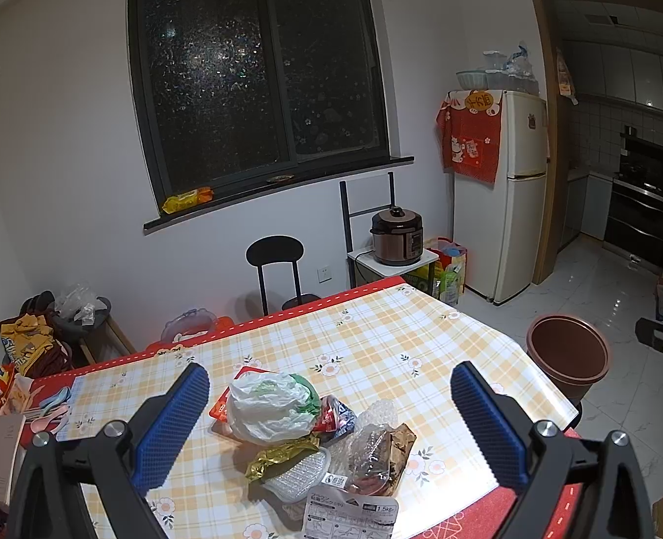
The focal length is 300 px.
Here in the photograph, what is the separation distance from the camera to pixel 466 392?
3.71 inches

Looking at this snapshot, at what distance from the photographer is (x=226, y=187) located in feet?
4.749

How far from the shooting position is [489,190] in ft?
5.296

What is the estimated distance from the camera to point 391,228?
1.495 meters

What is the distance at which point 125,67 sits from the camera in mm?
900

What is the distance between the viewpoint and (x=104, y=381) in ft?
2.006

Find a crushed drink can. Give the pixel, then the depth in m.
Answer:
(338, 416), 0.446 m

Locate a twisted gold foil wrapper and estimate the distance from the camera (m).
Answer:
(278, 458), 0.349 m

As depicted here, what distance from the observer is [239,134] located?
4.617 ft

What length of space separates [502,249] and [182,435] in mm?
1937

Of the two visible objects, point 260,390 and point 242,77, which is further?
point 242,77

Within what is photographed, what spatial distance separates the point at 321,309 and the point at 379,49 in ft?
5.527

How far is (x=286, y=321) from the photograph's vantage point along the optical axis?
78.2 centimetres

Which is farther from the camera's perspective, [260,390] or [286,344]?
[286,344]

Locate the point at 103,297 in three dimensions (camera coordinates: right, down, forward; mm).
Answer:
(-1152, 127, 1208)

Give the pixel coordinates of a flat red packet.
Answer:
[227, 401]

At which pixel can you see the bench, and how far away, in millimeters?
[369, 339], 681 millimeters

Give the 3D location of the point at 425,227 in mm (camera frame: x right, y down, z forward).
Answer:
(671, -306, 2076)

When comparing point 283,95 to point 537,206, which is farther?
point 537,206

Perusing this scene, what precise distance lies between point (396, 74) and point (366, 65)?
0.203 m

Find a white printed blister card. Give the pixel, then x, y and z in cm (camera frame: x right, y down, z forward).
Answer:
[348, 531], at (2.1, 31.2, 25.9)

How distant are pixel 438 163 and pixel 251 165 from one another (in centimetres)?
126.3
